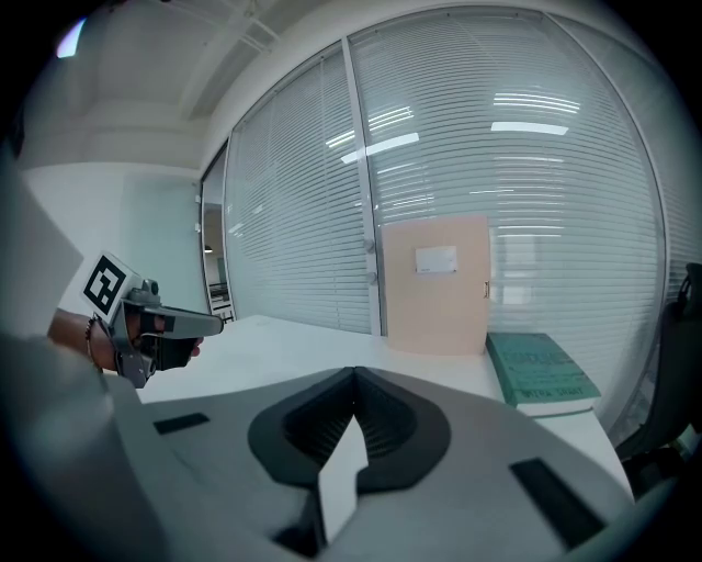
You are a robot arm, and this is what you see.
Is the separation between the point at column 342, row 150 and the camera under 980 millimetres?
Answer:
yes
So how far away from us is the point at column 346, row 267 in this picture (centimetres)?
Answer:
The camera is 56.7 centimetres from the point at column 346, row 267.
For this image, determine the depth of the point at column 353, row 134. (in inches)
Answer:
It's about 18.8 inches away.
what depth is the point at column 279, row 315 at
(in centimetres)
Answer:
The camera is 78.9 centimetres from the point at column 279, row 315.
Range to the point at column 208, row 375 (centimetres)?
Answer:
It's roughly 31.8 centimetres from the lens.
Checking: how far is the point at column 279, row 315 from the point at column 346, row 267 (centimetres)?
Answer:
Straight line: 46.7 centimetres.
